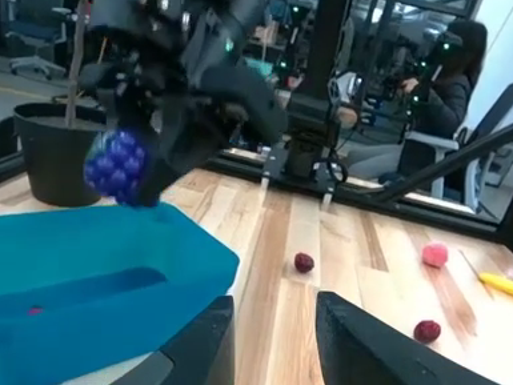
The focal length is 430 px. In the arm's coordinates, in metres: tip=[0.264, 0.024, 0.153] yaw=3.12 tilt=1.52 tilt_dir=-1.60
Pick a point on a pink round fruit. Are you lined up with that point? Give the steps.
Pink round fruit: at (304, 264)
Where the gripper would land if lowered straight down: below the image
Offset right in the image ≈ 0.102 m
Offset up in the image ≈ 0.347 m
Image right, in the arm's axes = (cos(yaw), sin(yaw)) = (cos(3.12), sin(3.12)) = (-1.000, 0.022)
Image up, in the arm's axes = (-sin(yaw), cos(yaw)) = (-0.022, -1.000)
Move = offset right × image right + offset up × image up = 0.102 × (-1.000, 0.022) + 0.347 × (-0.022, -1.000) = (-0.110, -0.345) m
New position = tip + move = (0.264, 0.024) + (-0.110, -0.345) = (0.154, -0.321) m
Distance to move = √((-0.110)² + (-0.345)²) = 0.362 m
Lined up (within 0.02 m)? 0.362 ≥ 0.02, so no
